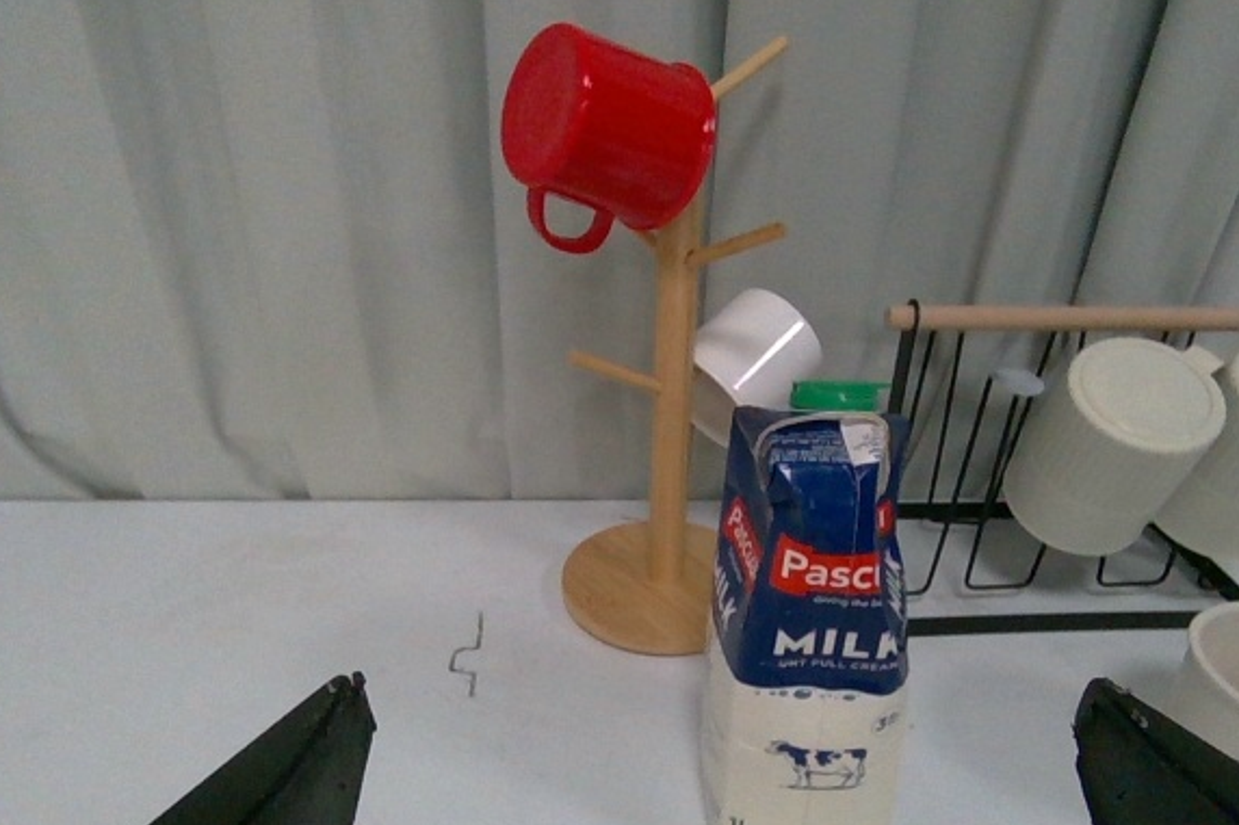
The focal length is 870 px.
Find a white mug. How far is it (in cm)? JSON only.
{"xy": [1120, 429], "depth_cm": 40.9}
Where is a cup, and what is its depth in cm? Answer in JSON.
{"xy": [607, 122], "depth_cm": 33.7}
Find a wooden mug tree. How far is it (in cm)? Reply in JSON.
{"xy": [635, 585], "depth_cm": 51.8}
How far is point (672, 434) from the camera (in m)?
0.466
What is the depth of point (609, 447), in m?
0.589
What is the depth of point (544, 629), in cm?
50.5
